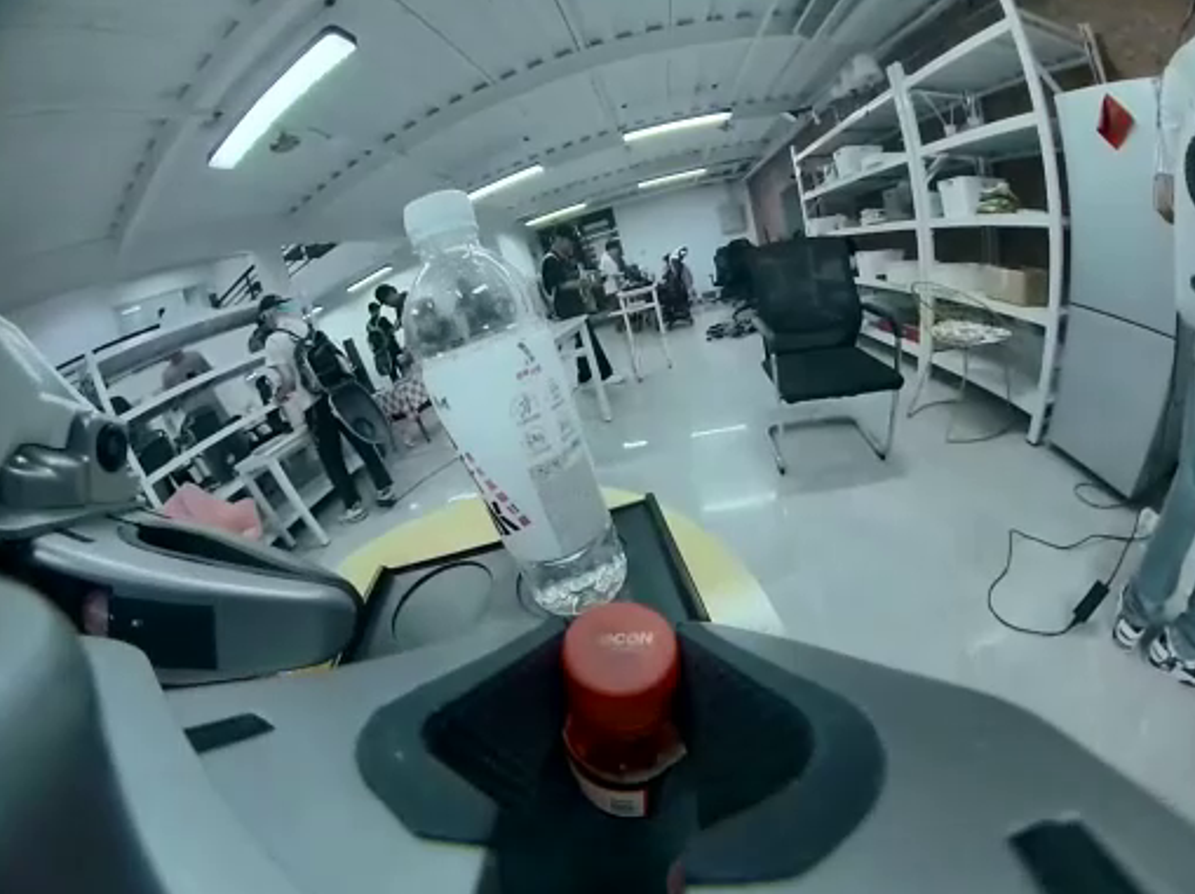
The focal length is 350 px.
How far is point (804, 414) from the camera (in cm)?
190.7
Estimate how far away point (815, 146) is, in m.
2.245
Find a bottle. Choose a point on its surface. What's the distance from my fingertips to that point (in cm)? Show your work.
Where the fingertips would meet: pixel (597, 613), depth ~ 10.7 cm
Bottle: pixel (498, 385), depth ~ 13.8 cm
Ahead = object depth - fingertip depth = 13.8 - 10.7 = 3.1 cm
Right of the fingertips ~ -4.2 cm
Down from the fingertips ~ -7.8 cm
Straight-line distance = sqrt(ahead**2 + right**2 + down**2) = sqrt(3.1**2 + (-4.2)**2 + (-7.8)**2) = 9.4 cm
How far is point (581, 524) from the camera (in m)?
0.177
